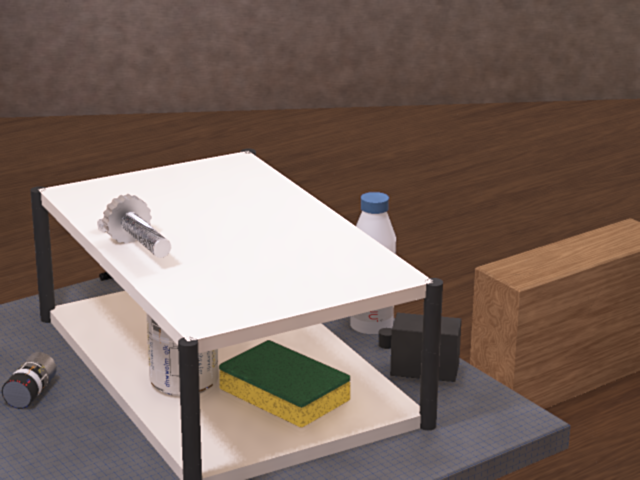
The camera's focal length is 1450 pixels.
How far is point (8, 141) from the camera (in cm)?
447.8
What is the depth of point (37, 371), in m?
1.47
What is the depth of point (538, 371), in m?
2.98
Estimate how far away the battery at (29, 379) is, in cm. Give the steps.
True span ≈ 6.6 cm
Opposite edges: (8, 403), (50, 357)
Apparent span = √((50 − 8)² + (403 − 357)²) = 62 px
Distance from the camera = focal length × true span / apparent span = 1450 × 6.6 / 62 = 154.4 cm
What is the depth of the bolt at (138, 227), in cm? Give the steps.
True span ≈ 3.8 cm
Opposite edges: (127, 242), (150, 212)
Apparent span = √((150 − 127)² + (242 − 212)²) = 38 px
Distance from the camera = focal length × true span / apparent span = 1450 × 3.8 / 38 = 145.0 cm
